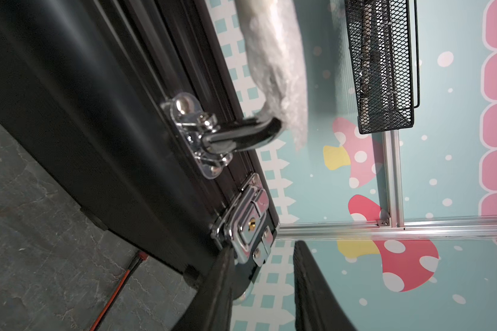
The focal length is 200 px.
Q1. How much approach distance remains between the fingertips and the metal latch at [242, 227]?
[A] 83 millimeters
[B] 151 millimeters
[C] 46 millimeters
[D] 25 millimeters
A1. [D]

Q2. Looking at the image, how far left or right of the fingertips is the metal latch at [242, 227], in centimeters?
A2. Left: 1.2 centimeters

